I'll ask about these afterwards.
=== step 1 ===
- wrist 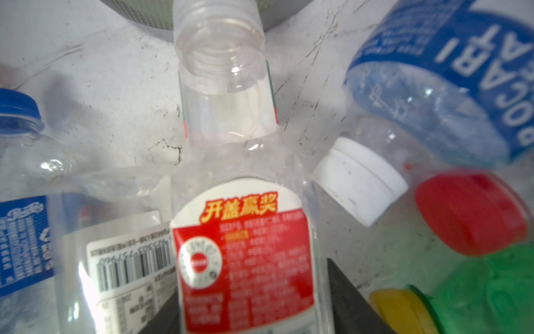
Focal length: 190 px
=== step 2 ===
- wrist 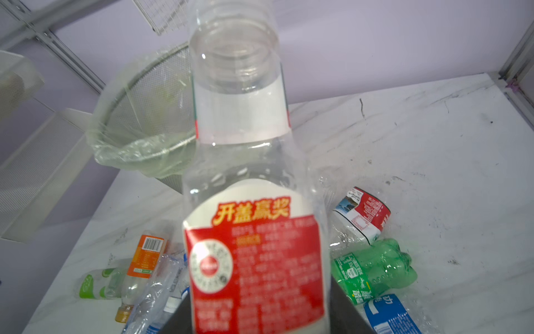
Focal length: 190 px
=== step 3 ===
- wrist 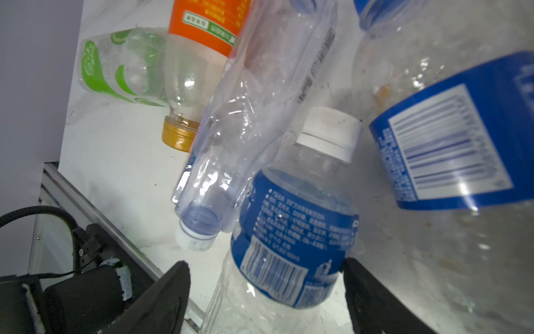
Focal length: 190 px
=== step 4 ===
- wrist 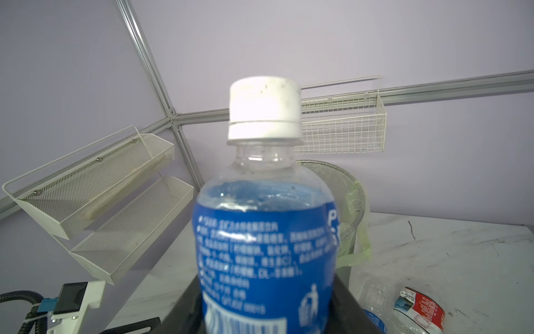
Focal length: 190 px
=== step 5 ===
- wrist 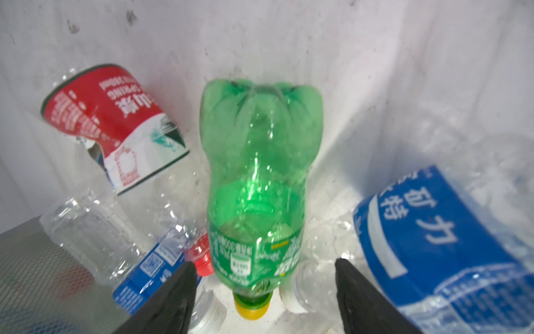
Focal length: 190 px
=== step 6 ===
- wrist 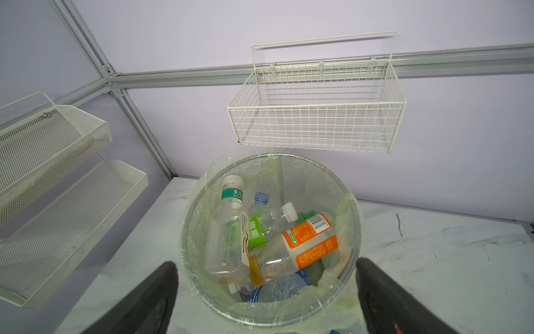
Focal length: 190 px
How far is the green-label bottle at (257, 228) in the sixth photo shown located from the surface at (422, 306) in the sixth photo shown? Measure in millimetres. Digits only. 284
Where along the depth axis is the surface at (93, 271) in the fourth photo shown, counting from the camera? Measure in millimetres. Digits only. 487
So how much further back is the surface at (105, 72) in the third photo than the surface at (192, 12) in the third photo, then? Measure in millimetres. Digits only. 42
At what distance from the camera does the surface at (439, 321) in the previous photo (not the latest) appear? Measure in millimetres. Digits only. 72
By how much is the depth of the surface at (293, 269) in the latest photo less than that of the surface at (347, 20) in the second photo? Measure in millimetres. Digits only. 143
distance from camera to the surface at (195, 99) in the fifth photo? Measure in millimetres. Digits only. 139
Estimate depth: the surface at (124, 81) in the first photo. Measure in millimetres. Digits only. 137
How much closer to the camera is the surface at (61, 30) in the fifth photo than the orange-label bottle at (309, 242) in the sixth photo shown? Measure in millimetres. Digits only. 145
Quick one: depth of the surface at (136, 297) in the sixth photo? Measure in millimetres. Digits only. 71
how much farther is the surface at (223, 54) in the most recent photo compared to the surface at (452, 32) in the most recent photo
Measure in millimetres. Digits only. 134
